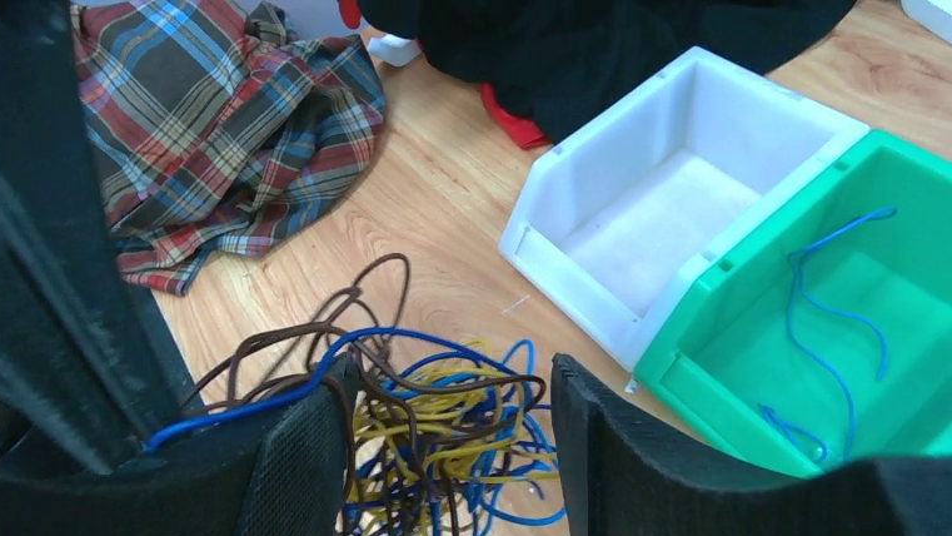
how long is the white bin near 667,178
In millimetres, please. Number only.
185
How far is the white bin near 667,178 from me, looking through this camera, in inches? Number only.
15.6
